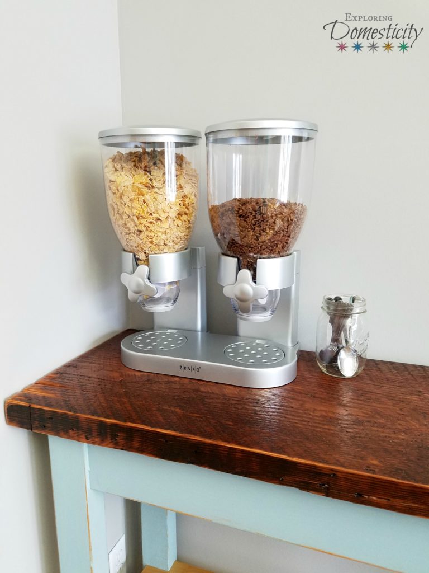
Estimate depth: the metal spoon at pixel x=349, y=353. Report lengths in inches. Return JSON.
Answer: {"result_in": 38.6}
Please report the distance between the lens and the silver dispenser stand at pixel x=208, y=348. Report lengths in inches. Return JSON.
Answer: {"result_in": 40.0}
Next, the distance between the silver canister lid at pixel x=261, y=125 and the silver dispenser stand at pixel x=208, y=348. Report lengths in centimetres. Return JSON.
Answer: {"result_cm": 36.3}
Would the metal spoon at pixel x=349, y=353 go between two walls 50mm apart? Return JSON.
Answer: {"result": true}
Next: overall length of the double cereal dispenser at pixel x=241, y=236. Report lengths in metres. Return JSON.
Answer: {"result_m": 0.383}
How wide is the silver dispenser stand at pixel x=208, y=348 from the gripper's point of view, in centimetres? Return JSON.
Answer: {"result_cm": 26.9}
